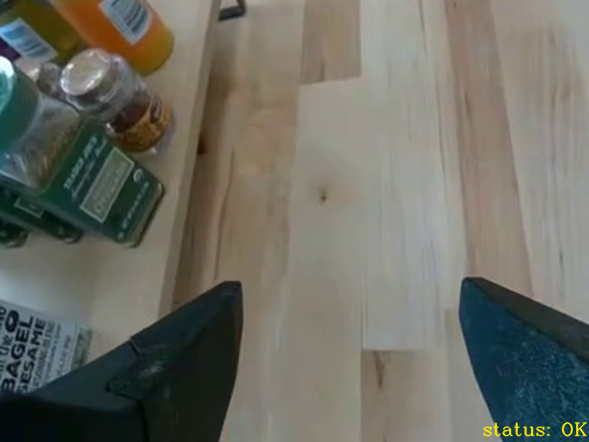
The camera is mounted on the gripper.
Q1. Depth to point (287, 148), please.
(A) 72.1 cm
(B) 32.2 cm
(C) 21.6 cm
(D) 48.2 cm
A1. (B) 32.2 cm

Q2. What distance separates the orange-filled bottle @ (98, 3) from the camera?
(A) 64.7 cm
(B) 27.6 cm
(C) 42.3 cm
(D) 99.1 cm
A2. (B) 27.6 cm

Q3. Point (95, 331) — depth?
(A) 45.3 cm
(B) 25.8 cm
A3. (B) 25.8 cm

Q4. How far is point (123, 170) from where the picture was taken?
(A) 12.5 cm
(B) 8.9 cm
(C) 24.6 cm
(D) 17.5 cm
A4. (C) 24.6 cm

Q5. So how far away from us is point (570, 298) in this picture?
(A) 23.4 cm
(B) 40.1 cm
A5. (A) 23.4 cm

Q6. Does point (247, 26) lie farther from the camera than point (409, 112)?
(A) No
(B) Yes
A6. (B) Yes

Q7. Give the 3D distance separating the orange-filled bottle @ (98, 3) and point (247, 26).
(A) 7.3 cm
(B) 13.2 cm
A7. (B) 13.2 cm

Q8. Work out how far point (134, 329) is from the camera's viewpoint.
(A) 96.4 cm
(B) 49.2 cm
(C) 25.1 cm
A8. (C) 25.1 cm

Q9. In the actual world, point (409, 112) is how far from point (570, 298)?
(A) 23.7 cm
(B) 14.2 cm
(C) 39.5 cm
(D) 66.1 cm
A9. (B) 14.2 cm

